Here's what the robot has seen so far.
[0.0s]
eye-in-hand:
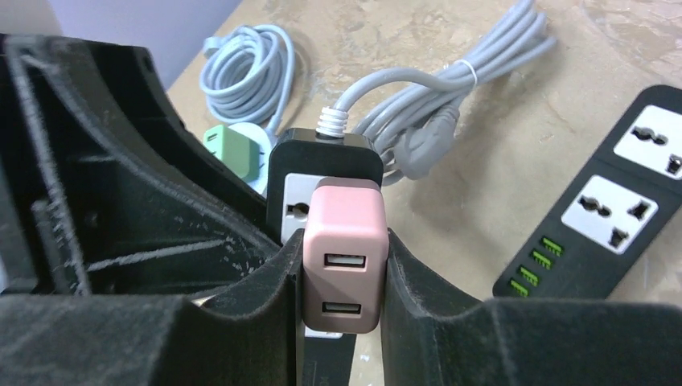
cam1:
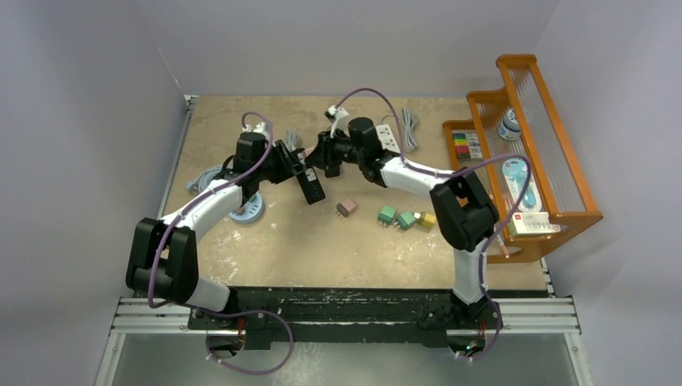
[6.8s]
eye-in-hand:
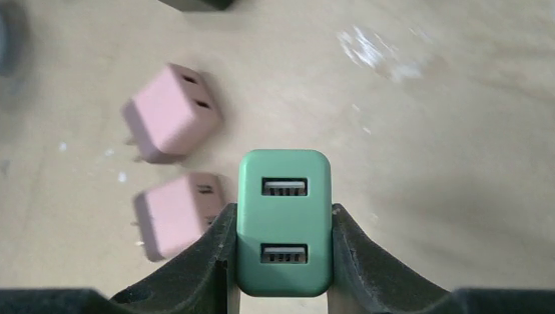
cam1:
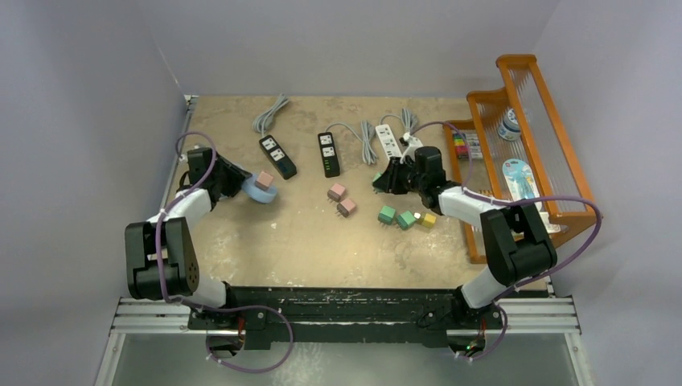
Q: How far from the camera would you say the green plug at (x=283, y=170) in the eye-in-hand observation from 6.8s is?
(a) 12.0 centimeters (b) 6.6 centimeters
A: (a) 12.0 centimeters
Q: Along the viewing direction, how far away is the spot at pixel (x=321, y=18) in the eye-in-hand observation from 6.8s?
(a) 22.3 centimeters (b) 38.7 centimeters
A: (a) 22.3 centimeters
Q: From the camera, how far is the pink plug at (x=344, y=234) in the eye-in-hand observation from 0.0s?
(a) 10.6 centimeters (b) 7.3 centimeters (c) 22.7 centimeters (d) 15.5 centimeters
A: (a) 10.6 centimeters
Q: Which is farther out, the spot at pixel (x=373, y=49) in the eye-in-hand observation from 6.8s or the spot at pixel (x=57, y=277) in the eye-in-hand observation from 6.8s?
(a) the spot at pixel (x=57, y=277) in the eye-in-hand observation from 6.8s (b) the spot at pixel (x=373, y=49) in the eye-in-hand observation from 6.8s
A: (a) the spot at pixel (x=57, y=277) in the eye-in-hand observation from 6.8s
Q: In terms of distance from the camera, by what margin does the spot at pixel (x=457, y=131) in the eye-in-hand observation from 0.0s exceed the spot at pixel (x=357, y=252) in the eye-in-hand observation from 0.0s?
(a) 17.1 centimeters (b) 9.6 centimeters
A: (a) 17.1 centimeters
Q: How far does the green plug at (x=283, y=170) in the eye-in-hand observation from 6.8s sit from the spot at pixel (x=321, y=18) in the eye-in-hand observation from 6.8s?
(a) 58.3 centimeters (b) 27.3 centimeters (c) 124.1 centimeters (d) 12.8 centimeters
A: (d) 12.8 centimeters
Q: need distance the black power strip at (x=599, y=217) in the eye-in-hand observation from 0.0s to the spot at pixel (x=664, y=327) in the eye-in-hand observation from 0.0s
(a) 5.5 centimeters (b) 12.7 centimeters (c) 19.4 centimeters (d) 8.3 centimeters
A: (c) 19.4 centimeters
